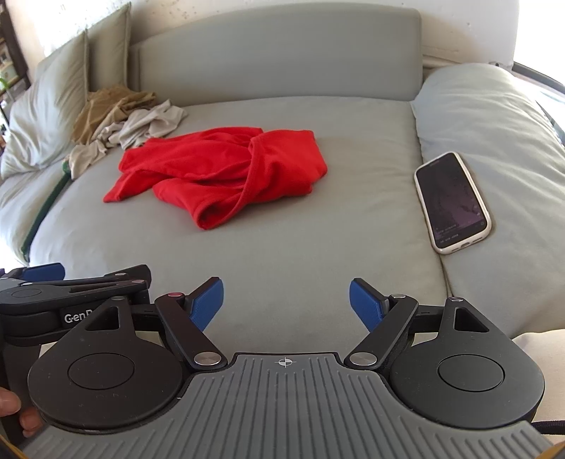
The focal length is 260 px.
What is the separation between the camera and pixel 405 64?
49.9cm

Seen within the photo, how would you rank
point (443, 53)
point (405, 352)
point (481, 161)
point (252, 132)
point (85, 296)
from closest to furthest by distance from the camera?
point (405, 352) < point (85, 296) < point (481, 161) < point (252, 132) < point (443, 53)

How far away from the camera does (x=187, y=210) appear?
1.171 ft

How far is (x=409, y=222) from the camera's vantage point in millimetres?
311

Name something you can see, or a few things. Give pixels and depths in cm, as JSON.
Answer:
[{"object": "phone", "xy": [452, 203], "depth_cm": 29.1}, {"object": "seat", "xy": [283, 247], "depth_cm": 29.7}]

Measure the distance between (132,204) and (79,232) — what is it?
4.70 inches

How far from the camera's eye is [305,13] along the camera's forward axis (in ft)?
1.648

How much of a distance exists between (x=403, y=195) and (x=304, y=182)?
0.143 meters

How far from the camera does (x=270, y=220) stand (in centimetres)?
32.7

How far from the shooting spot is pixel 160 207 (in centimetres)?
37.2

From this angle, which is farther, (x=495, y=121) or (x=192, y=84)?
(x=192, y=84)

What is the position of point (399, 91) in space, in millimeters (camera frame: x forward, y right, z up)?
(535, 268, 318)

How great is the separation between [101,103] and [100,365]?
35.07 inches

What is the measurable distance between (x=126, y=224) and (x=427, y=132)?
544 mm

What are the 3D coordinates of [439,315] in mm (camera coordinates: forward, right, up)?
(79, 54, -33)

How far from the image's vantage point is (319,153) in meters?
0.396

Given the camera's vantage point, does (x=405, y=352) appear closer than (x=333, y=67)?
Yes

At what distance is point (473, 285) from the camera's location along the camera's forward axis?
22.5 centimetres
